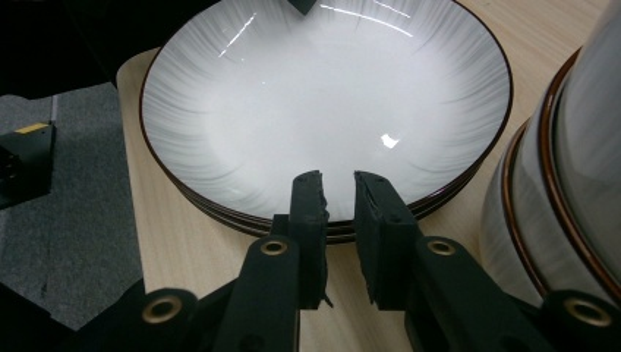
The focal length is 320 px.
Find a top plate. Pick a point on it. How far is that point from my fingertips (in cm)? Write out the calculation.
Where the fingertips would meet: pixel (335, 194), depth: about 11.2 cm
Top plate: pixel (363, 85), depth: about 19.7 cm
Forward = object depth - fingertip depth = 19.7 - 11.2 = 8.5 cm
Right of the fingertips: about 2.5 cm
Down from the fingertips: about -6.2 cm
Distance = sqrt(forward^2 + right^2 + down^2) = sqrt(8.5^2 + 2.5^2 + (-6.2)^2) = 10.8 cm
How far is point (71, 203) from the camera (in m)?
0.94
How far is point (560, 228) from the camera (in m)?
0.07
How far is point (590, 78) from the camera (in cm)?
5.9
